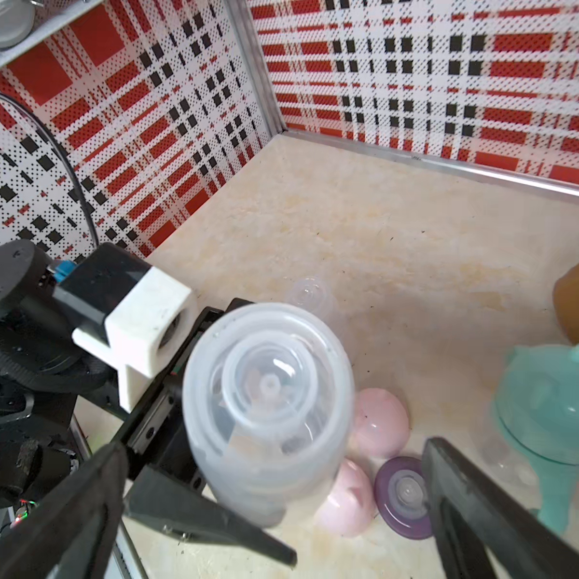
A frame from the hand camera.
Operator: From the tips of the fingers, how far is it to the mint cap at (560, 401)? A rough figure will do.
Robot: About 206 millimeters
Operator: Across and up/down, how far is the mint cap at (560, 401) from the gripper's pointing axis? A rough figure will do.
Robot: 176 millimeters right / 61 millimeters down
